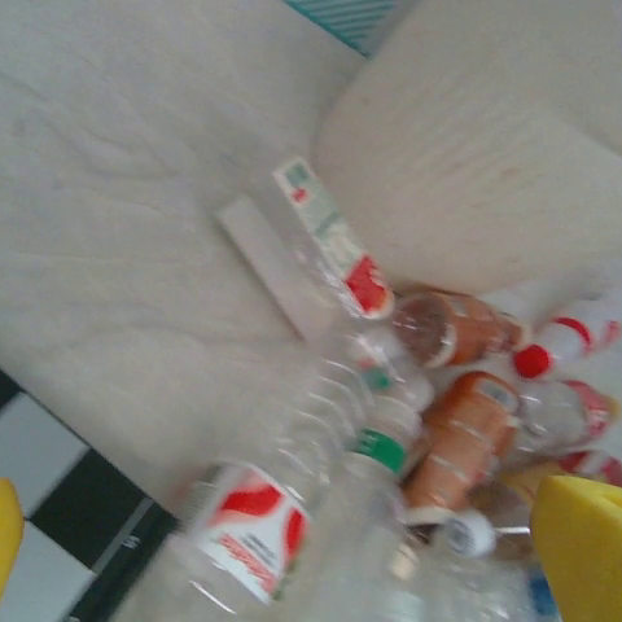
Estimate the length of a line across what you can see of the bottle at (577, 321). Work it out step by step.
Actual size ≈ 5.3 cm
Opposite edges: (569, 305), (592, 351)
Apparent size = √((592 - 569)² + (351 - 305)²) = 51 px
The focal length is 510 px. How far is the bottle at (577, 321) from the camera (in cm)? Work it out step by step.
Distance = focal length × actual size / apparent size = 510 × 5.3 / 51 = 53.0 cm
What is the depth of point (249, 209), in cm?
37.0
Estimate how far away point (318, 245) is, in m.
0.321
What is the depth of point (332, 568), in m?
0.310
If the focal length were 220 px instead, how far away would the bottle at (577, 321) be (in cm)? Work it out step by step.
Distance = focal length × actual size / apparent size = 220 × 5.3 / 51 = 22.9 cm
